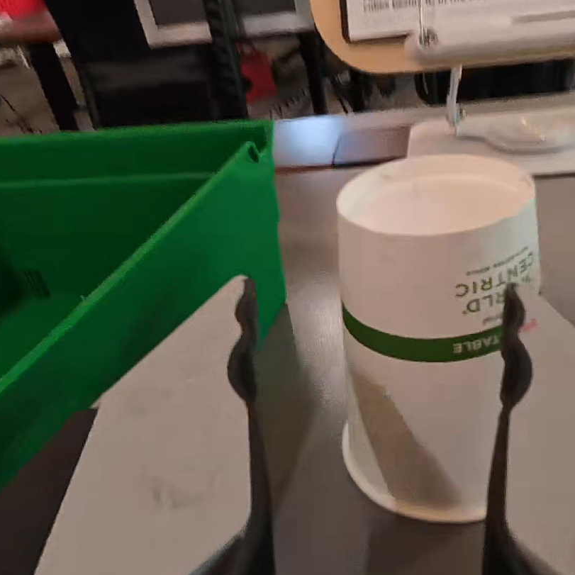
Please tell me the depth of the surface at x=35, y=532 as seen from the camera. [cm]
around 7.6 cm
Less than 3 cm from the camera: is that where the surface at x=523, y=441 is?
no
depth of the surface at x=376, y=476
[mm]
around 208 mm
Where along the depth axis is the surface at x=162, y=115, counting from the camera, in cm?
around 225.6 cm
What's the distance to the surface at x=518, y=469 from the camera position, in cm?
around 7.4 cm
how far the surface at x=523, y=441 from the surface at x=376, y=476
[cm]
around 13.9 cm
